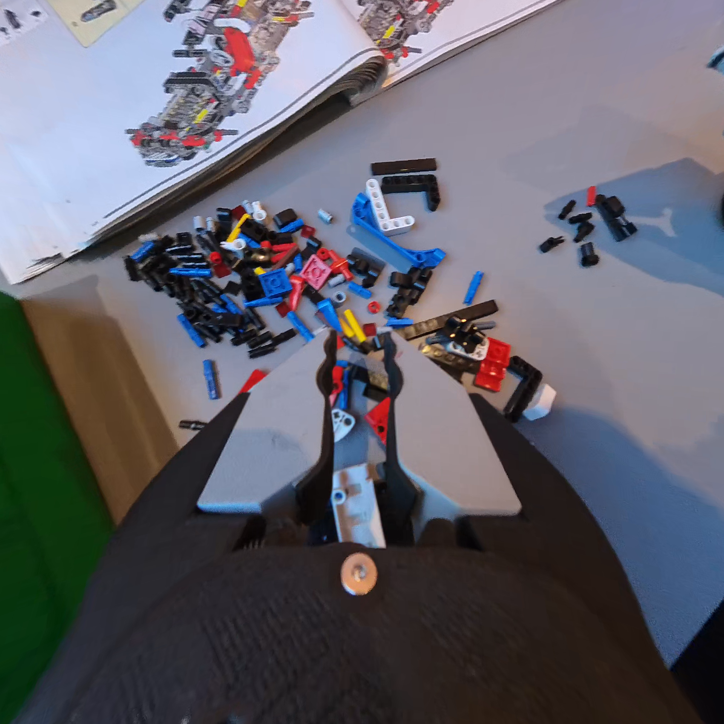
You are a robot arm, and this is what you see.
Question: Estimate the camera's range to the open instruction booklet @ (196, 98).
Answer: about 19.6 cm

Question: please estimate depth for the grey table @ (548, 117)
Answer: about 23.6 cm

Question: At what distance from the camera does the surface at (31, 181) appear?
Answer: about 18.8 cm

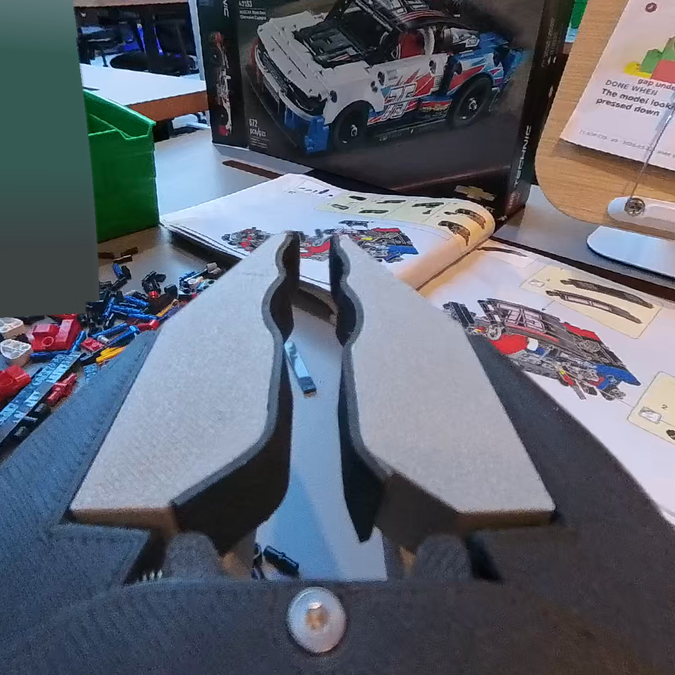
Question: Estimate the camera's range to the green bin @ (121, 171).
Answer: about 41.5 cm

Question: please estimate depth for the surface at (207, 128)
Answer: about 75.2 cm

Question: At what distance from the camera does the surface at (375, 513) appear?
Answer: about 7.6 cm

